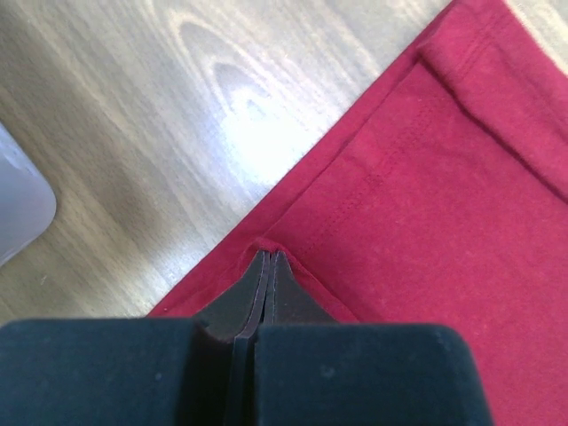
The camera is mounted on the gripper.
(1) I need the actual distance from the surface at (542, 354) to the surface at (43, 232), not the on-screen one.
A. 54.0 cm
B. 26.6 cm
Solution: B. 26.6 cm
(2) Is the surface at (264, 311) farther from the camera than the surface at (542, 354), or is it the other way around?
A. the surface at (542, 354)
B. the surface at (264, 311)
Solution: A. the surface at (542, 354)
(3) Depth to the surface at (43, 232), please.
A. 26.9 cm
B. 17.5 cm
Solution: B. 17.5 cm
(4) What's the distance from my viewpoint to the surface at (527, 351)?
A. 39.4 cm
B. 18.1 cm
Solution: B. 18.1 cm
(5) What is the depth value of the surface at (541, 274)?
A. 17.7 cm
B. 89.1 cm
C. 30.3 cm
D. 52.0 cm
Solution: A. 17.7 cm
